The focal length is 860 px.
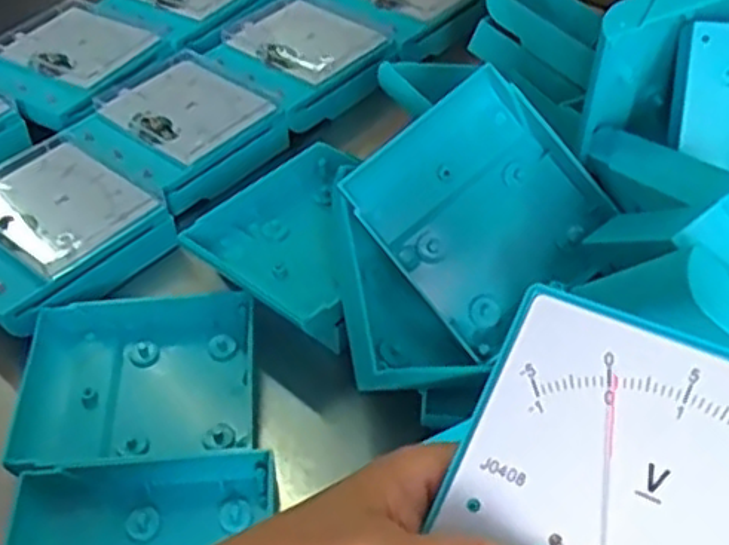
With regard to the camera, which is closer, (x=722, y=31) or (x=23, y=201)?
(x=722, y=31)

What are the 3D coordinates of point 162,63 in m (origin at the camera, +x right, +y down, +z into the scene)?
(-0.146, -0.151, 0.618)

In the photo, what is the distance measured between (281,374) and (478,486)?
24.3 cm

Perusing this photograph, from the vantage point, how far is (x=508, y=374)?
237 millimetres

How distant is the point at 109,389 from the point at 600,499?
29.9cm

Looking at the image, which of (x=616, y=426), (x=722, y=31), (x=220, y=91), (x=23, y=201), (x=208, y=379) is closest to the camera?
(x=616, y=426)

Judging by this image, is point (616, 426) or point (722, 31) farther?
point (722, 31)

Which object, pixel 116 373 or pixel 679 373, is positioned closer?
pixel 679 373

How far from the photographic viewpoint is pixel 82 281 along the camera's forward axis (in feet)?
1.569

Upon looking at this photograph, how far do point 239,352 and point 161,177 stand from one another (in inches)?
5.30

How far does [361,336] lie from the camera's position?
1.345ft

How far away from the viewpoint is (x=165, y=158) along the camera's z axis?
534 millimetres

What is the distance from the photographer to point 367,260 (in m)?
0.432

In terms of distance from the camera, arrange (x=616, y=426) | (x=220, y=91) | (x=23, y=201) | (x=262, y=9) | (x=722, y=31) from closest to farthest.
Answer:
(x=616, y=426) → (x=722, y=31) → (x=23, y=201) → (x=220, y=91) → (x=262, y=9)

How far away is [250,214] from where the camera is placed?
0.500 m

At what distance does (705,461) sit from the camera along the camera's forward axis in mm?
214

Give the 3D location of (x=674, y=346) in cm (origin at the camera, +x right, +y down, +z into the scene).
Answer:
(8.1, 1.9, 22.6)

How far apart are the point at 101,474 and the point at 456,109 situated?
243mm

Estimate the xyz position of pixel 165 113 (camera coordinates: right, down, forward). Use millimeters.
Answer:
(-131, -105, 564)

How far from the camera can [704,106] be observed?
38.7cm

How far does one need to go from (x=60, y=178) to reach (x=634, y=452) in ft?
1.326

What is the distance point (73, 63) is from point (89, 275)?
0.652 ft

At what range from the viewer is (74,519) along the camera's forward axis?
15.73 inches
